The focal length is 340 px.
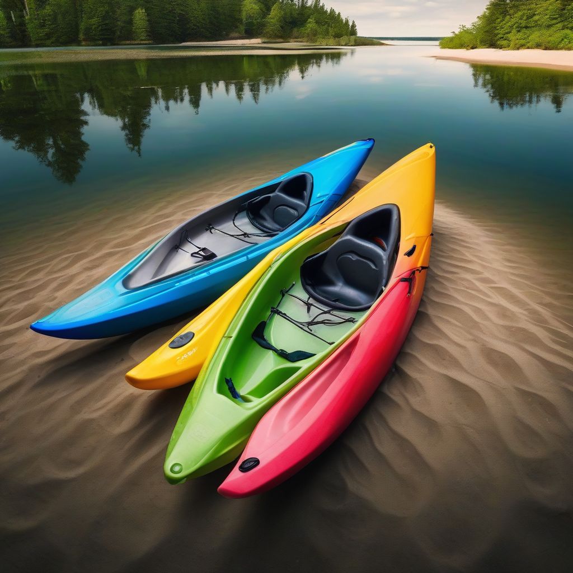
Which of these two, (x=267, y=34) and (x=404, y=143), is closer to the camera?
(x=404, y=143)

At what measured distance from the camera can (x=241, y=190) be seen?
816 centimetres

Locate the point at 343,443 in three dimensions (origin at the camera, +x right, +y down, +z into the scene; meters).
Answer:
(0.45, 1.24, 2.69)

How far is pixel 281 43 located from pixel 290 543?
259ft

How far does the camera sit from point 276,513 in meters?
2.33

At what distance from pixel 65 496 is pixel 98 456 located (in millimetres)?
313

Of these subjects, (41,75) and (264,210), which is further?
(41,75)

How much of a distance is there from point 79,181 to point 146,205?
289 cm

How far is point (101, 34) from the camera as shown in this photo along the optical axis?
52.8 meters

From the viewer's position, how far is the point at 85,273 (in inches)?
199

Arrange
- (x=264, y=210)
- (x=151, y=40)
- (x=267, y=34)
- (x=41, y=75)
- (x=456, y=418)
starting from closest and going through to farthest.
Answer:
(x=456, y=418)
(x=264, y=210)
(x=41, y=75)
(x=151, y=40)
(x=267, y=34)

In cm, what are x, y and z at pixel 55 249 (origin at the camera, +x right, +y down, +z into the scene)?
(-402, -64, 593)

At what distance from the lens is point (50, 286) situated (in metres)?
4.79

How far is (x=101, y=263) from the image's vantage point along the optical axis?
5.36 meters

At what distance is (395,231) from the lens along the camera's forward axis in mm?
3920

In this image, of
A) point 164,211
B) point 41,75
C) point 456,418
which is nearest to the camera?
point 456,418

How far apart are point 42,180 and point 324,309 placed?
9162mm

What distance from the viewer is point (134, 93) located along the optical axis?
18.5 m

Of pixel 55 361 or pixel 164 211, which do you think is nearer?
pixel 55 361

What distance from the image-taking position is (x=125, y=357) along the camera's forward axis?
3662 millimetres

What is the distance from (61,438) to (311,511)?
84.4 inches

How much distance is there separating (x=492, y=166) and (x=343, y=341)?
365 inches

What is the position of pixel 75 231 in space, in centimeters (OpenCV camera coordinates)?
(-406, -105, 659)
